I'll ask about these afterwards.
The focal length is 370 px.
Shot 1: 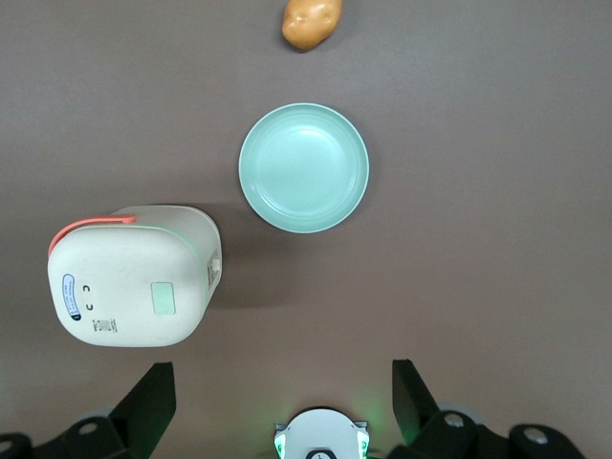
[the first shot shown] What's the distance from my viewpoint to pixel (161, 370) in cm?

12.6 cm or so.

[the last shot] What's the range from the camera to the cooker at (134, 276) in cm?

Looks like 44.5 cm.

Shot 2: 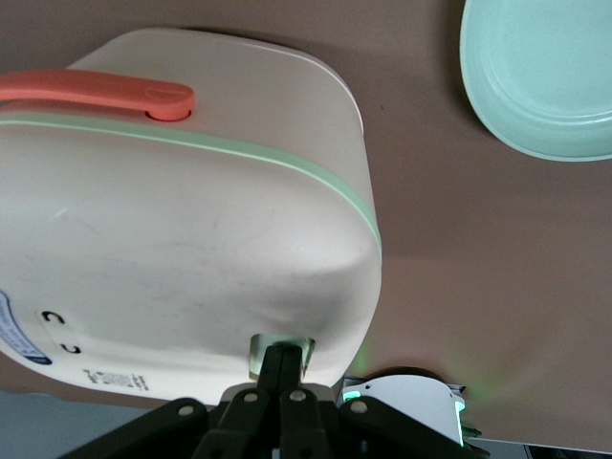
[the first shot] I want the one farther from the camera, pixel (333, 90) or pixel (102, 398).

pixel (102, 398)

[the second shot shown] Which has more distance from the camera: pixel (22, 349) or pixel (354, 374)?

Pixel (354, 374), by depth.

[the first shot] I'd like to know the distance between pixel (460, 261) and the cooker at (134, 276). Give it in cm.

approx 51.0 cm

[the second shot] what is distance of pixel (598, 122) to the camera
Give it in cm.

25.7 cm from the camera.

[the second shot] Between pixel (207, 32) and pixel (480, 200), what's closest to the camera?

Should be pixel (207, 32).

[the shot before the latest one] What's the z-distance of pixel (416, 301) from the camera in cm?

The depth is 65.8 cm.

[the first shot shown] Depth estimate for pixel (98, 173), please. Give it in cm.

59.3 cm or so.

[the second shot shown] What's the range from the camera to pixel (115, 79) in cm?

That's 13.4 cm.

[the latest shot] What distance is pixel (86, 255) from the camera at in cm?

Its depth is about 12.2 cm.

